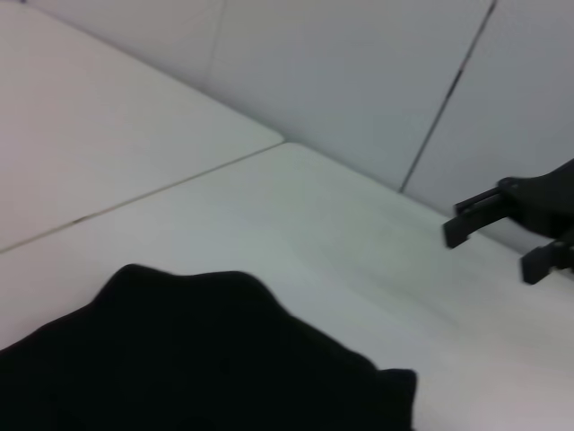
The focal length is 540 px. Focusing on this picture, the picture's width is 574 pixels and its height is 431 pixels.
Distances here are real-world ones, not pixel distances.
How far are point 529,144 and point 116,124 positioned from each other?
0.549 m

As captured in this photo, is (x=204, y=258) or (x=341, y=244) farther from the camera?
(x=341, y=244)

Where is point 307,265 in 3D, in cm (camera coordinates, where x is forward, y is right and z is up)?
(55.5, 2.7, -4.8)

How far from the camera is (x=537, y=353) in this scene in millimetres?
563

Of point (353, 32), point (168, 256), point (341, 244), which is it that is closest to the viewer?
point (168, 256)

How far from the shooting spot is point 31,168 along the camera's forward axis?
527 millimetres

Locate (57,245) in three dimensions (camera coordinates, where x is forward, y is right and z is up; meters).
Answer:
(0.441, -0.179, -0.022)

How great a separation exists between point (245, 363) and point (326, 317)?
0.121 m

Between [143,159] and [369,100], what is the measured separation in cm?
36.6

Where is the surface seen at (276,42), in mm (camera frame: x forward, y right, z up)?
(851, -7, 272)

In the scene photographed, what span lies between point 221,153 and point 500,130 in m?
0.385

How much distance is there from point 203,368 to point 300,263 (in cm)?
20.5

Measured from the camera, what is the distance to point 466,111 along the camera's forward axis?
0.772 metres

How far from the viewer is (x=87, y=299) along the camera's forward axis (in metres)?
0.402

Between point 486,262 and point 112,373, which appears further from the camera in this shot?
point 486,262

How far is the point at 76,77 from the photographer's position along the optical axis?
30.25 inches

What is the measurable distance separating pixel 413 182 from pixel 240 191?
0.312 meters

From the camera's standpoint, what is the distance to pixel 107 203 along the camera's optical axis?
52.1cm

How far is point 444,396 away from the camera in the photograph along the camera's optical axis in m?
0.450

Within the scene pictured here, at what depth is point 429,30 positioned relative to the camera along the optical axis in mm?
759

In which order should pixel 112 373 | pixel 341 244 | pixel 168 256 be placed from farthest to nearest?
pixel 341 244 > pixel 168 256 > pixel 112 373

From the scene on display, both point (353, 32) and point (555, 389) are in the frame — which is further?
point (353, 32)

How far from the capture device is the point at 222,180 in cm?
66.0
